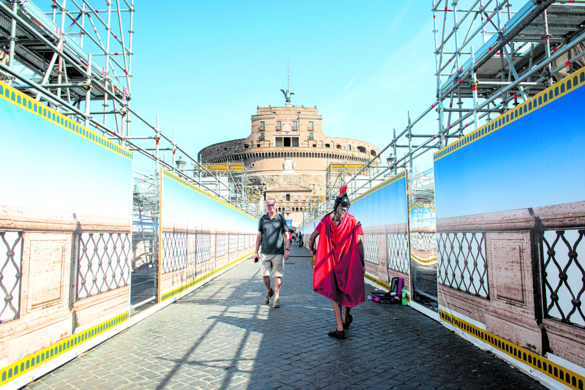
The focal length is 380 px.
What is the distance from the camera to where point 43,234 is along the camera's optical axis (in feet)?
10.7

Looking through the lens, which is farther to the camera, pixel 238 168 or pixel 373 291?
pixel 238 168

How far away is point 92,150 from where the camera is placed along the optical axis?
4113 millimetres

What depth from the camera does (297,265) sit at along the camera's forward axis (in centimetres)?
1440

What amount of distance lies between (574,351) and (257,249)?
4.21m

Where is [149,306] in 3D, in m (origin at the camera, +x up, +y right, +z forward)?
(-1.69, -2.16, 5.66)

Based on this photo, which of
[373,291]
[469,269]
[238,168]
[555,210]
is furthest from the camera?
[238,168]

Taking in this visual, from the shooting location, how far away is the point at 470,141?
4203mm

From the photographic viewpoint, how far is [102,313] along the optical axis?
4.21 meters

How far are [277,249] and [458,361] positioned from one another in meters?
3.47

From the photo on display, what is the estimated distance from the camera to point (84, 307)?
388 cm

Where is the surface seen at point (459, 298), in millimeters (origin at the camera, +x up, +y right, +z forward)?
(-1214, 1952, 4379)

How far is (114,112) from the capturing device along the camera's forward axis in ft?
20.0

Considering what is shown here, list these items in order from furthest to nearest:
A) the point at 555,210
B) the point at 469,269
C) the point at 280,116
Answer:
the point at 280,116
the point at 469,269
the point at 555,210

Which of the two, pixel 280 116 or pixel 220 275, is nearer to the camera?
pixel 220 275

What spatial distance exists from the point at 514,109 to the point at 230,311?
460cm

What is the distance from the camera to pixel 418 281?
19.7 ft

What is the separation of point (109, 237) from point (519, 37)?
699cm

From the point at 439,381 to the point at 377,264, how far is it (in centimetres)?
555

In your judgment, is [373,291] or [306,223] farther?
[306,223]

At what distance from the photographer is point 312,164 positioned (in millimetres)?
74750

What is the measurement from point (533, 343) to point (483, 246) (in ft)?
3.60

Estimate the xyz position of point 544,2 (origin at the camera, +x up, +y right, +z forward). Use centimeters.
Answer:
(207, 270, 403)
